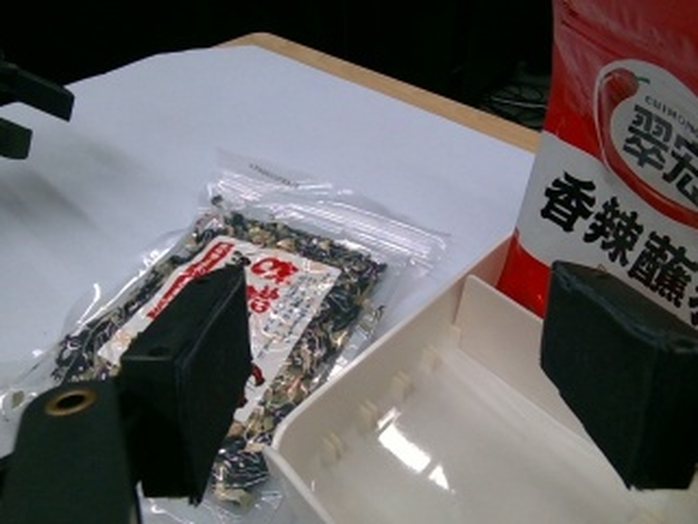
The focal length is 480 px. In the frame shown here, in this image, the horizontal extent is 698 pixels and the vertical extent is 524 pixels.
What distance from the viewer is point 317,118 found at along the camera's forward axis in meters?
0.500

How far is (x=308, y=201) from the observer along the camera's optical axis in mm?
369

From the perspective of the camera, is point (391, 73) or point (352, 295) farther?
point (391, 73)

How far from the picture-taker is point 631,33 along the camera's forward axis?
16.6 centimetres

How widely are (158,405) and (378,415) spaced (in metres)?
0.196

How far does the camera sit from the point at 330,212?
14.21 inches

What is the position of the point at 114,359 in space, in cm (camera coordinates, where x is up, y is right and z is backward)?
(-5.5, -13.2, -26.8)

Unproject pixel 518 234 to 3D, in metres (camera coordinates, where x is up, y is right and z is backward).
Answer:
(0.016, 0.096, -0.269)

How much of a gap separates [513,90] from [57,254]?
2.053m

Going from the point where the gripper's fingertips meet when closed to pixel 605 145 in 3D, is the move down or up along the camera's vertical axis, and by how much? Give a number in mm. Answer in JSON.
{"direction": "up", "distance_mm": 59}

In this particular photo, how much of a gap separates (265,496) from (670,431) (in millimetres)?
195

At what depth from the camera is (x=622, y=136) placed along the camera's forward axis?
0.196 m

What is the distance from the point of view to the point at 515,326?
24.2 centimetres

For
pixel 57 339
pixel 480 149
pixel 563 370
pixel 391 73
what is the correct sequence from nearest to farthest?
1. pixel 563 370
2. pixel 57 339
3. pixel 480 149
4. pixel 391 73

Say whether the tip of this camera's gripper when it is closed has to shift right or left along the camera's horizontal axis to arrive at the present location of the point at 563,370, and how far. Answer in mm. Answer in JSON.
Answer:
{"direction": "right", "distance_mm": 31}

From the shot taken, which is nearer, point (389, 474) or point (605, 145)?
point (605, 145)

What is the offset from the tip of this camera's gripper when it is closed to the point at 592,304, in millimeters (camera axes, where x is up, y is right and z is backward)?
(-1, 31, 31)

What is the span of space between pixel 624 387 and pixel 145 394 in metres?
0.072

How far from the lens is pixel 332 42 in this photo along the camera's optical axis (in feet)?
5.272

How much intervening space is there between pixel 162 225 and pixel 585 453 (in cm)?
32.9

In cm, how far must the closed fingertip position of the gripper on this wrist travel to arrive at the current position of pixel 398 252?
22.3

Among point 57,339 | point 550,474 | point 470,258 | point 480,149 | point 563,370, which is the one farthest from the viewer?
point 480,149

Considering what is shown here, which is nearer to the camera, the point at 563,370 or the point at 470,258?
the point at 563,370

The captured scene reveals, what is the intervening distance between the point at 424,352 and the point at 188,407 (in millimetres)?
211

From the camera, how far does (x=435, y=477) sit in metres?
0.232

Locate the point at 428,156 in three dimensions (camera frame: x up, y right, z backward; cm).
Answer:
(9.9, 7.5, -44.4)

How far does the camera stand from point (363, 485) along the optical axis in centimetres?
22.9
